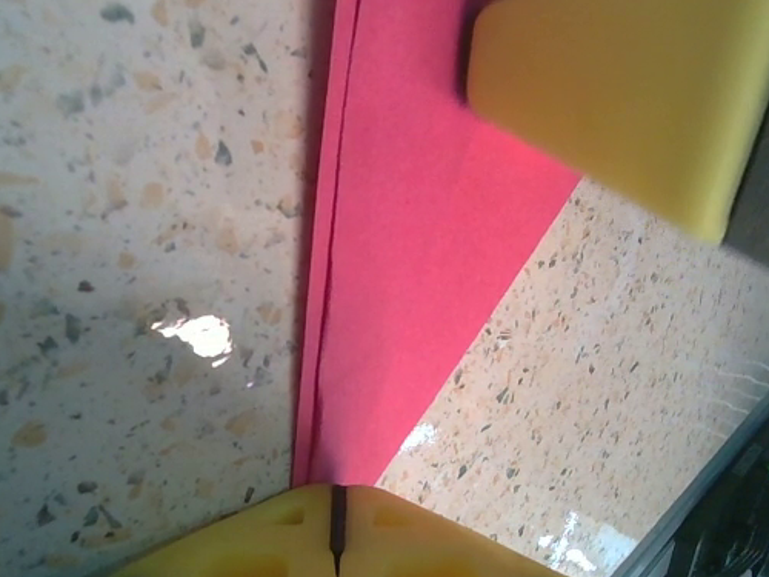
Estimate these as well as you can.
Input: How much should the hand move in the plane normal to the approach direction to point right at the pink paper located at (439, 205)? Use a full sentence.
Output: The sideways and vertical offset from the gripper's axis to the pink paper located at (439, 205) is 15 millimeters right and 43 millimeters up.
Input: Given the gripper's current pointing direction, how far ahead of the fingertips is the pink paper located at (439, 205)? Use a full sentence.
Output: In the pointing direction, the distance still to close between the jaws and the pink paper located at (439, 205) is 22 millimeters.
